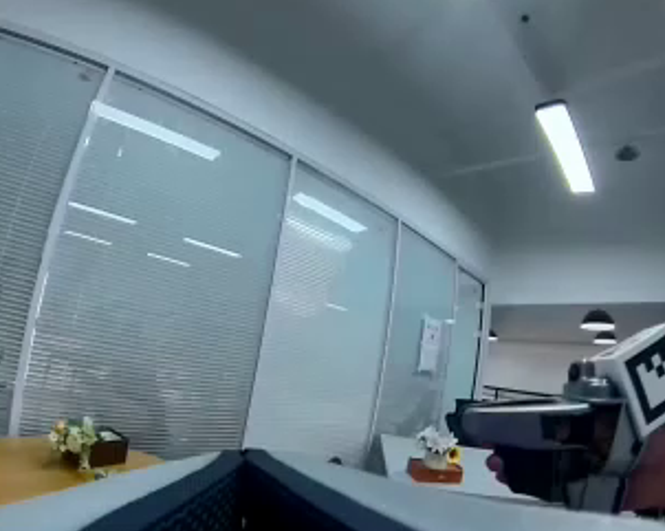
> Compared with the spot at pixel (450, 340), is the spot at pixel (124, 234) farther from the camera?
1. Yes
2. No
2.
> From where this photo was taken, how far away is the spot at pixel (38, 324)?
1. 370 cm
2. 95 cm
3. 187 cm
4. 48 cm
2.
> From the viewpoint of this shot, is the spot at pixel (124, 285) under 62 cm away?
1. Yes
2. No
2.
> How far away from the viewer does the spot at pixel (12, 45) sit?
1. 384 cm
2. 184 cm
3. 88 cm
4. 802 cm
3.
